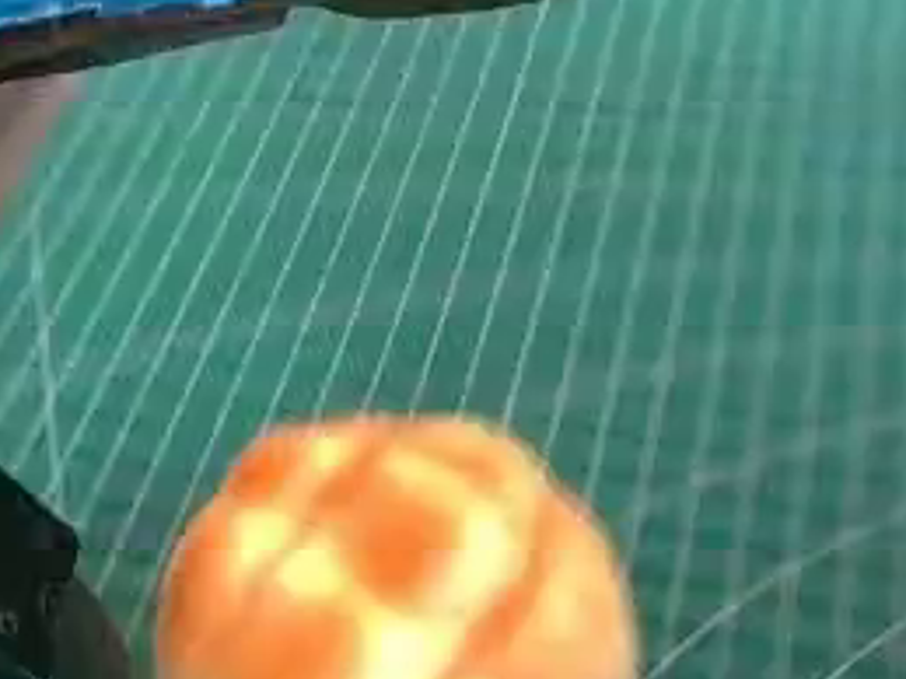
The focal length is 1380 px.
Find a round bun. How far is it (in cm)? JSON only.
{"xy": [400, 642], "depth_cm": 19.9}
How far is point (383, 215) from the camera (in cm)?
31.8
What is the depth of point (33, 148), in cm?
34.9
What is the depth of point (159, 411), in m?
0.290
